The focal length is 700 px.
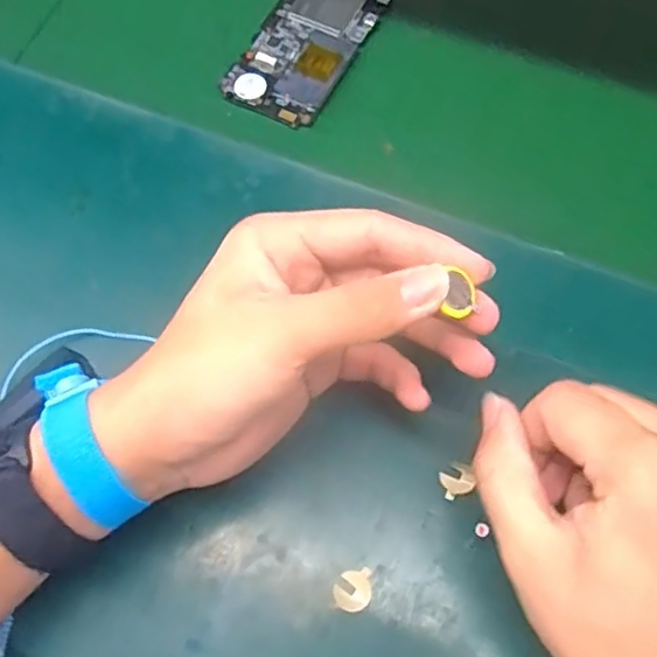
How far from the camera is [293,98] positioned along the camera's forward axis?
1.468ft

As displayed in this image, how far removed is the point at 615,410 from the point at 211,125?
0.966ft

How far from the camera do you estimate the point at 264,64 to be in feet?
1.508

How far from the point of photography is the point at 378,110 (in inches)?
17.39

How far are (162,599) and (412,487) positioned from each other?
5.05 inches

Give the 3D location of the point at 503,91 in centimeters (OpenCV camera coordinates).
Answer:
(11.0, -14.8, 44.6)

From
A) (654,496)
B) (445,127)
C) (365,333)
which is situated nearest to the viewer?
(654,496)

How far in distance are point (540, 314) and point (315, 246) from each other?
0.553 ft

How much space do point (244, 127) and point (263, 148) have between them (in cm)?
1.9

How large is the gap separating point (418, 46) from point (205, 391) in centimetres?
30.5

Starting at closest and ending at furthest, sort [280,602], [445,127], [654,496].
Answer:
[654,496]
[280,602]
[445,127]

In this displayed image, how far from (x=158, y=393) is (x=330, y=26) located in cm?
31.2

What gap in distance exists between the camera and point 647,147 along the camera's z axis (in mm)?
433

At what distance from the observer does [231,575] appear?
325 mm

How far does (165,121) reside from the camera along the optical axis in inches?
16.79

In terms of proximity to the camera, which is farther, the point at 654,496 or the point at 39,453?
the point at 39,453

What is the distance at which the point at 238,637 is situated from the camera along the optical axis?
0.316m

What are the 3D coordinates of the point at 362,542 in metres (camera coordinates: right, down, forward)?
(0.016, 0.102, 0.330)

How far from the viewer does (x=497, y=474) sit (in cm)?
25.8

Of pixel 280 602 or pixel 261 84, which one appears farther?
pixel 261 84

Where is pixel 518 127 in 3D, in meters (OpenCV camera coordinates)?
(0.118, -0.123, 0.440)

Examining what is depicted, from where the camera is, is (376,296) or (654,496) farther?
(376,296)

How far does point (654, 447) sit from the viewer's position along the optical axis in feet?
0.748
